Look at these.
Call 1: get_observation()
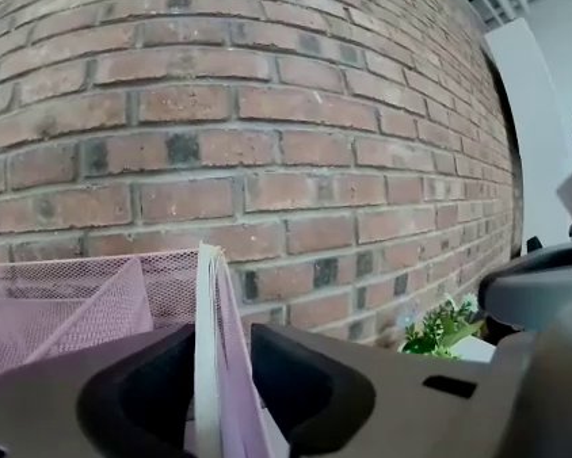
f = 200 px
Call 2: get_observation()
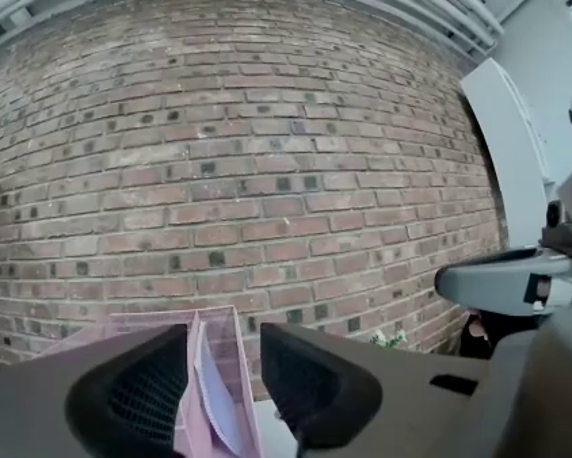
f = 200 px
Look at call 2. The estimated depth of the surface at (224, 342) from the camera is 45 cm.
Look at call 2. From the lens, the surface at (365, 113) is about 69 cm away.
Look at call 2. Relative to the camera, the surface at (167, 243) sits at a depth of 44 cm.
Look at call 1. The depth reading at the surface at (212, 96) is 21 cm.
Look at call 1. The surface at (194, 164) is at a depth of 21 cm.
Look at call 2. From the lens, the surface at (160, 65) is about 47 cm away.
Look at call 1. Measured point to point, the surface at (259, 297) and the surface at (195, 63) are 32 cm apart.
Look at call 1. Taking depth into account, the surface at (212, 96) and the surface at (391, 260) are 38 cm apart.
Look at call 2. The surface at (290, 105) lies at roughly 59 cm from the camera.
